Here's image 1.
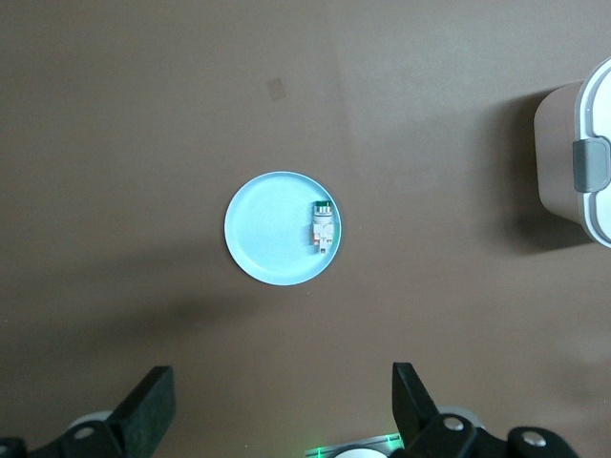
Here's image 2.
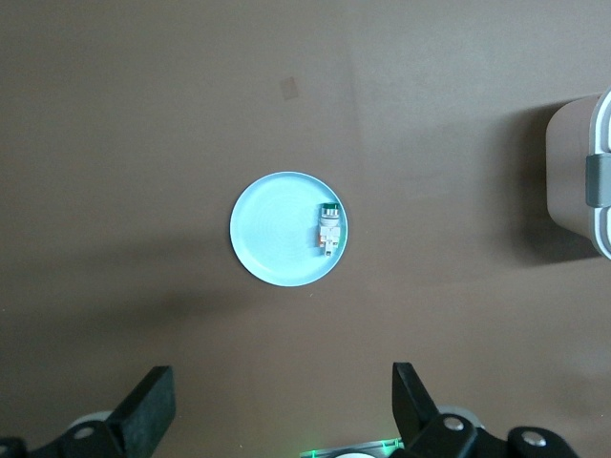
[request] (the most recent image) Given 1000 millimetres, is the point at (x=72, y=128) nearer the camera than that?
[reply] yes
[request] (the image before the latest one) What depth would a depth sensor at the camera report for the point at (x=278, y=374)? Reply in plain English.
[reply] Around 661 millimetres.
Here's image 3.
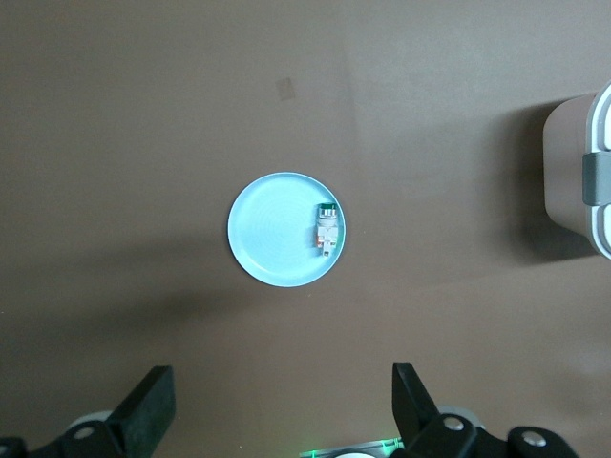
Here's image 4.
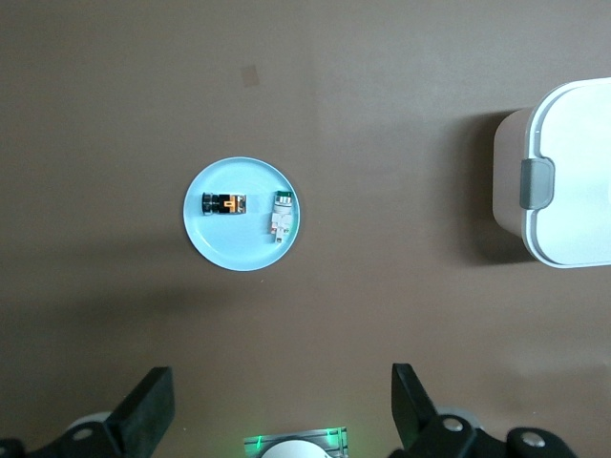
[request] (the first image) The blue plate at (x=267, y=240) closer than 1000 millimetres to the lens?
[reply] yes
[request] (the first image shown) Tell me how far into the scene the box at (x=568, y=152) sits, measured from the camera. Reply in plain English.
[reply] That's 471 millimetres.
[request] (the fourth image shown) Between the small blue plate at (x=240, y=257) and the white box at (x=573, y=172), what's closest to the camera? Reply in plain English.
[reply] The closer one is the white box.
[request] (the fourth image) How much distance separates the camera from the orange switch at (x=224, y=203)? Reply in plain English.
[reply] Its depth is about 570 millimetres.
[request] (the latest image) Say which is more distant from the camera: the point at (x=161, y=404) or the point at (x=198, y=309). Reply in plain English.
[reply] It would be the point at (x=198, y=309).
